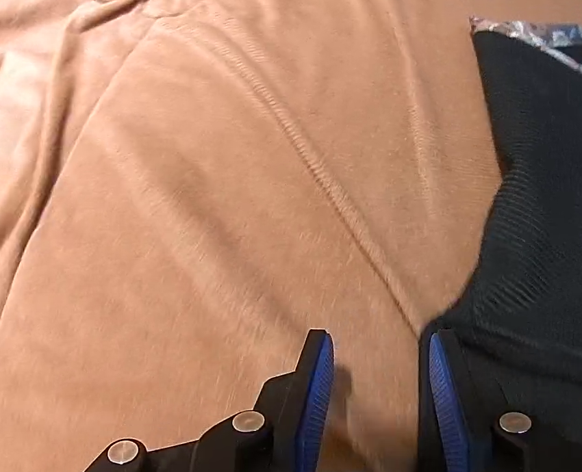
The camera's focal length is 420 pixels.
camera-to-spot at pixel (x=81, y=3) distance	25.1 cm
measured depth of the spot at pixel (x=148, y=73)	21.4 cm
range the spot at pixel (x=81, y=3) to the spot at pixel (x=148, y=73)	12.0 cm
